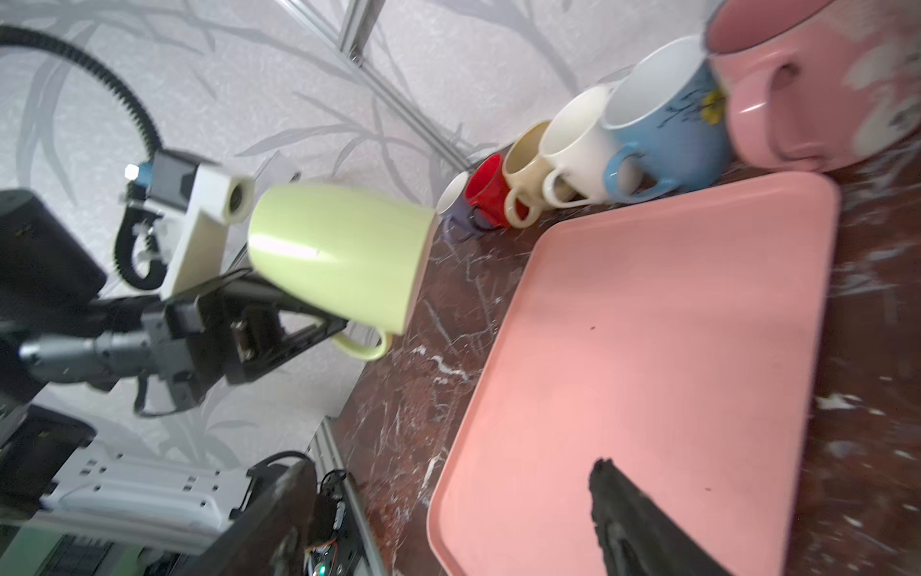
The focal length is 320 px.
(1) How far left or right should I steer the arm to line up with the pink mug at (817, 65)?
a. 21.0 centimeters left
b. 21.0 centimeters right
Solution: b.
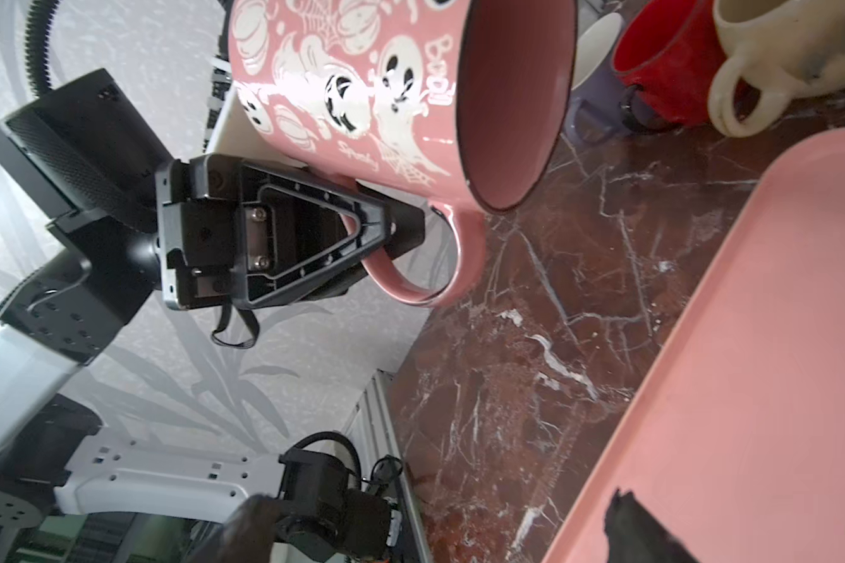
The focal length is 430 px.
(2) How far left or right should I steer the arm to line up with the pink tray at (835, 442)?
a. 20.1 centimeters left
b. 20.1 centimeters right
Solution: b.
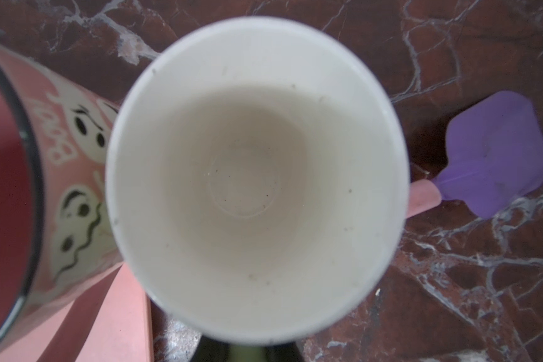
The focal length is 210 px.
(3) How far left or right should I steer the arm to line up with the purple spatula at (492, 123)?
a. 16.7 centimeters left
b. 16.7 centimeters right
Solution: b.
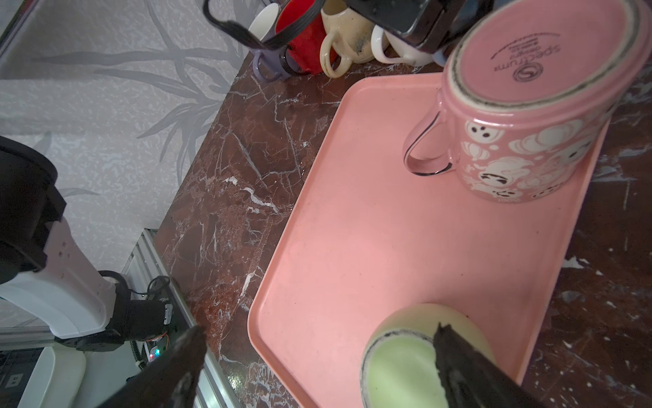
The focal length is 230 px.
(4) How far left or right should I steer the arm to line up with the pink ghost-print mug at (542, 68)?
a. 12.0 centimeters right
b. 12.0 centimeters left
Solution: a.
